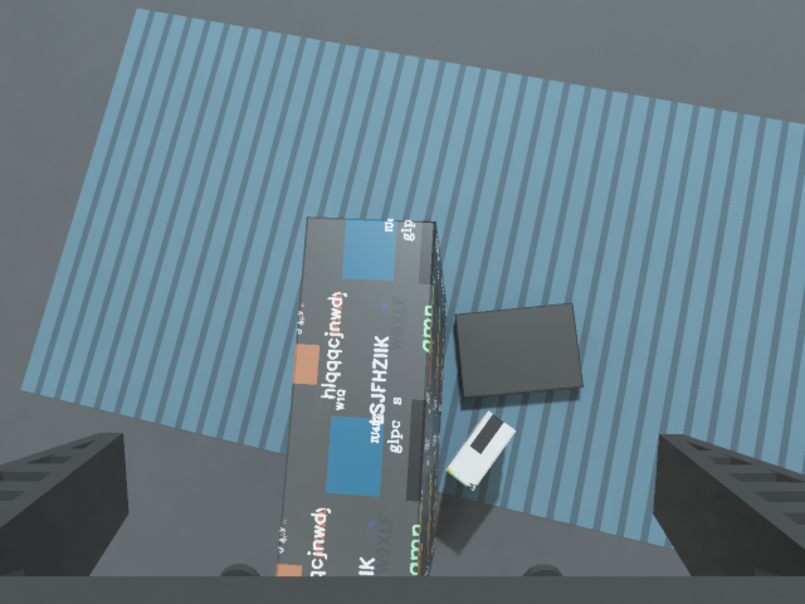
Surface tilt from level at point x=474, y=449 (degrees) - 0°
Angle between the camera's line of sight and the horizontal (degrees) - 79°
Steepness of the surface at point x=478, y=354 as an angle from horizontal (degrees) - 0°
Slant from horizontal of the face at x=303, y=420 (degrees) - 0°
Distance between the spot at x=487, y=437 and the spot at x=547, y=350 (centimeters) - 7 centimeters
